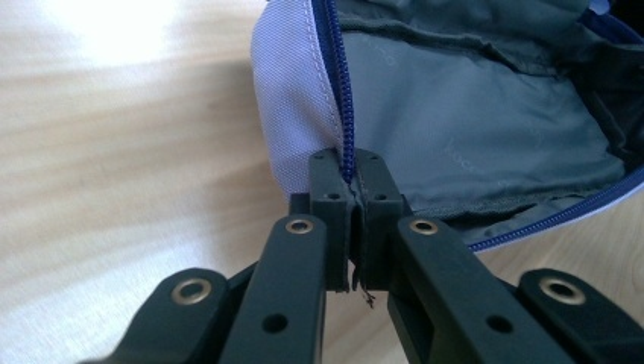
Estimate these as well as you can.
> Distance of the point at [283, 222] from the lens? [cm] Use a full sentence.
The camera is separated from the point at [283, 222] by 7.8 cm.
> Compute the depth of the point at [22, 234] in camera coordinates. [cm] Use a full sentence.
The point at [22, 234] has a depth from the camera of 14.1 cm.
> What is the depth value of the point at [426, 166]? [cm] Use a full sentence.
In camera coordinates, the point at [426, 166] has a depth of 19.6 cm.
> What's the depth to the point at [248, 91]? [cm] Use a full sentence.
The distance from the camera to the point at [248, 91] is 23.3 cm.
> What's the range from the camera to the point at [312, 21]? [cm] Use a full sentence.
Along the camera's viewing axis, the point at [312, 21] is 11.1 cm out.
